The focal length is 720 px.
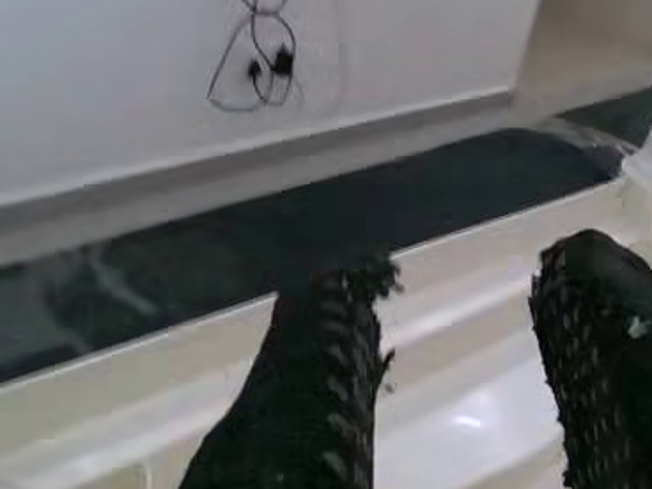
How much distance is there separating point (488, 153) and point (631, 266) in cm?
38.6

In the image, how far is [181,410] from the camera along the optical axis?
252 millimetres

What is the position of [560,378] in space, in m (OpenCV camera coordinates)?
(0.028, 0.016, 0.083)

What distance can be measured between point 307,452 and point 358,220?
1.021ft

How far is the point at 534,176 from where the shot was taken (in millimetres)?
447

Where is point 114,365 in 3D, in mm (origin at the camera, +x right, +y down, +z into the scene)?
(-71, 41, 253)

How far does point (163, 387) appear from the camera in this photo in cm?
25.7

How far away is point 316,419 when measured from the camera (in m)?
0.068

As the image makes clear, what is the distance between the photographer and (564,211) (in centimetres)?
34.9

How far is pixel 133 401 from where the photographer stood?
25.0 cm

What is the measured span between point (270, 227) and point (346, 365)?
0.287 m

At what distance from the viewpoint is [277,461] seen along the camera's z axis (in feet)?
0.220

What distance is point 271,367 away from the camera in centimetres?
7.8

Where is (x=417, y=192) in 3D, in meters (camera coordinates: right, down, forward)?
(0.053, -0.029, 0.408)

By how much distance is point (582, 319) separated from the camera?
0.078 metres

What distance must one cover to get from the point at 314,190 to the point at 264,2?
3.086ft

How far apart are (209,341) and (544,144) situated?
1.016 ft
